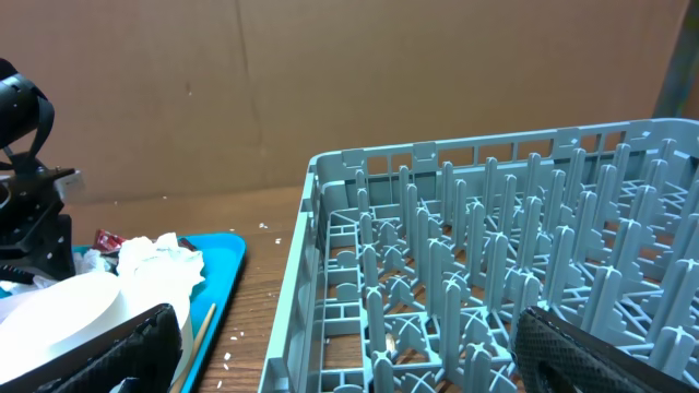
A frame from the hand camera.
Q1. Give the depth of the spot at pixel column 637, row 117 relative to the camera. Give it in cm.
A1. 58.5 cm.

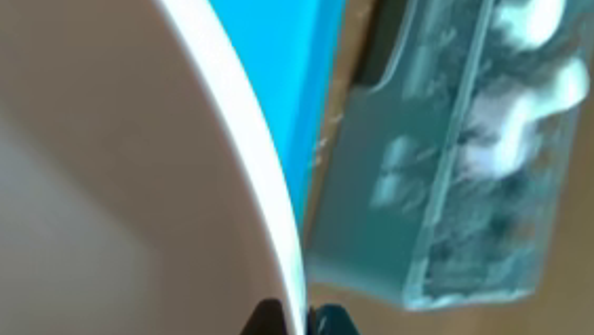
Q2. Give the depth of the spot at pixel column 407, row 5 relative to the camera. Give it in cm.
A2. 59.6 cm.

